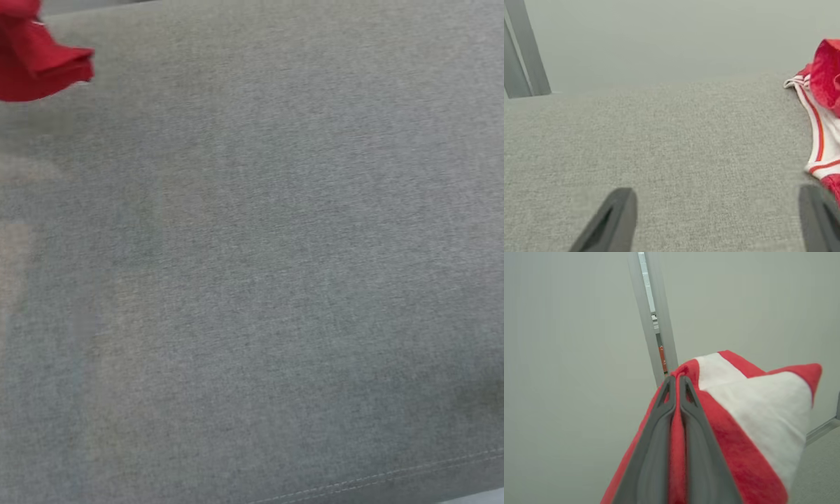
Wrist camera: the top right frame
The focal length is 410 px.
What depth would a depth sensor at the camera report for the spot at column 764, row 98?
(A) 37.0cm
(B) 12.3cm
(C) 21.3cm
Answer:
(A)
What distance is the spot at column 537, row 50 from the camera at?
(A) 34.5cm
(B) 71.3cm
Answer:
(B)
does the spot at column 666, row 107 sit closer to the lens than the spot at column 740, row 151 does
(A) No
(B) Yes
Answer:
(A)
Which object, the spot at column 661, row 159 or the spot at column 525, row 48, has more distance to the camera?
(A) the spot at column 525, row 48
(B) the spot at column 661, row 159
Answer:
(A)
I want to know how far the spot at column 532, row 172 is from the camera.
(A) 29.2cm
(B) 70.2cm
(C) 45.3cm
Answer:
(A)
